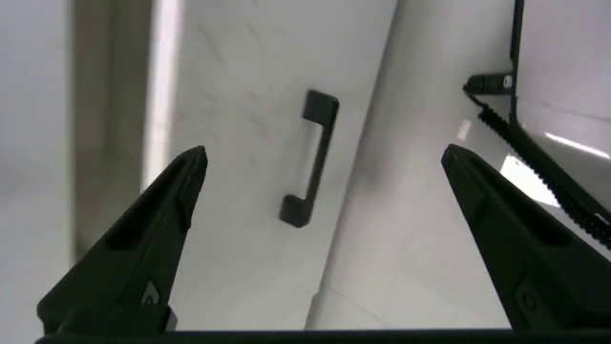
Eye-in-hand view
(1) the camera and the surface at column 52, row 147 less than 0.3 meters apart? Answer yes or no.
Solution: Yes
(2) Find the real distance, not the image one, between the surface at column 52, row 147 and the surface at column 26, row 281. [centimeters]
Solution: 9.2 centimeters
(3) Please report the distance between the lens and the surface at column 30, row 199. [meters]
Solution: 0.191 meters
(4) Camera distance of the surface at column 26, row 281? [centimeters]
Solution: 20.5 centimeters
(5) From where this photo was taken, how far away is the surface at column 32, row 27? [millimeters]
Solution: 165 millimeters
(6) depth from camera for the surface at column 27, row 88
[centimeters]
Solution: 17.2 centimeters
